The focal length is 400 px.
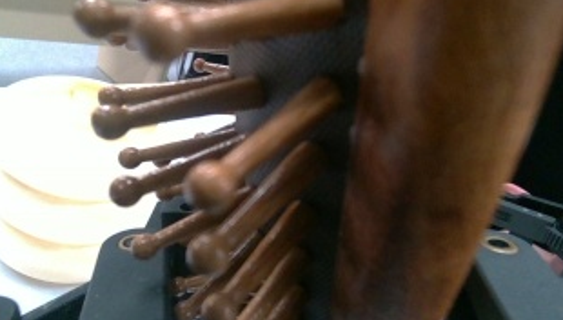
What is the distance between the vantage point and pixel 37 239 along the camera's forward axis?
0.684 ft

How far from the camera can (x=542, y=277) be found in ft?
0.222

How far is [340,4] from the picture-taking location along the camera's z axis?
5.1 cm

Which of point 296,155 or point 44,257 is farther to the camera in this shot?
point 44,257

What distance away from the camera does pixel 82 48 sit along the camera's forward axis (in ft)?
5.276

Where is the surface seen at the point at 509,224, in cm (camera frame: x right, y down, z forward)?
(18.2, 5.2, 32.7)

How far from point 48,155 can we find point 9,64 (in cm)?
157.0

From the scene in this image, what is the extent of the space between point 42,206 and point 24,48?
1.555 metres

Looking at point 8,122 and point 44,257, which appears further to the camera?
point 44,257

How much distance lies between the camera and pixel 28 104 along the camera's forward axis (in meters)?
0.211

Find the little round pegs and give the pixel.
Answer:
(220, 175)

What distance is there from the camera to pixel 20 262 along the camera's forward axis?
0.701ft

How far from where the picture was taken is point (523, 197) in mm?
335

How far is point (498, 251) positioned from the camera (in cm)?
7.4

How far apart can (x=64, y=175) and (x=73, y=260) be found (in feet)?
0.197

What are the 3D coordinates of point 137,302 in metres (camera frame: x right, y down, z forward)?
(-0.023, 0.022, 0.060)

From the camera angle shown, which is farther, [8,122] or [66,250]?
[66,250]
